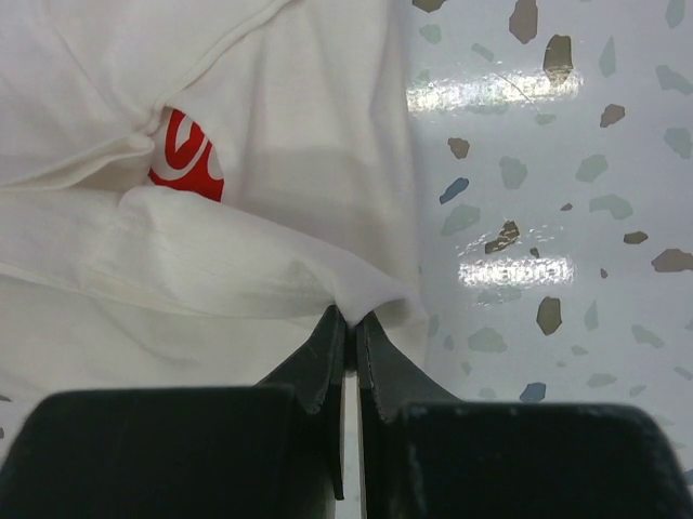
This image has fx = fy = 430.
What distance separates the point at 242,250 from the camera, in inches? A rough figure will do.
About 6 inches
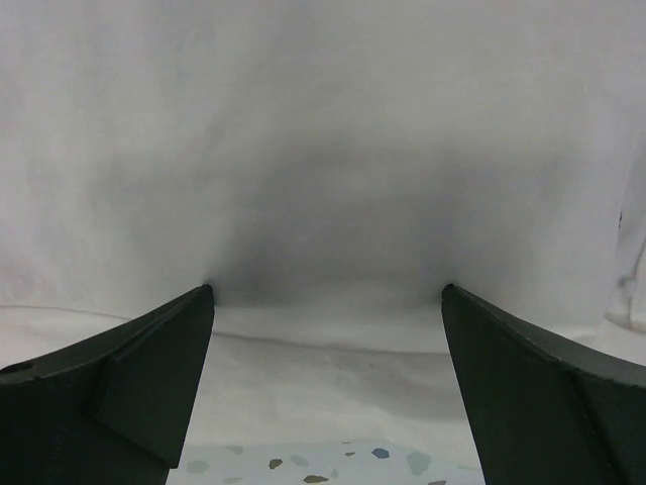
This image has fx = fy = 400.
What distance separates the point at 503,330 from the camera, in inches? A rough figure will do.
About 4 inches
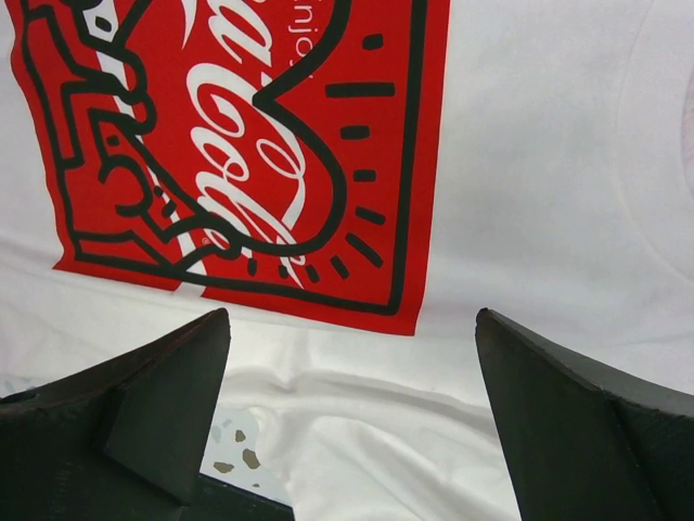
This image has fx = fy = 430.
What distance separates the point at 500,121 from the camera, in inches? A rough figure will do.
About 8 inches
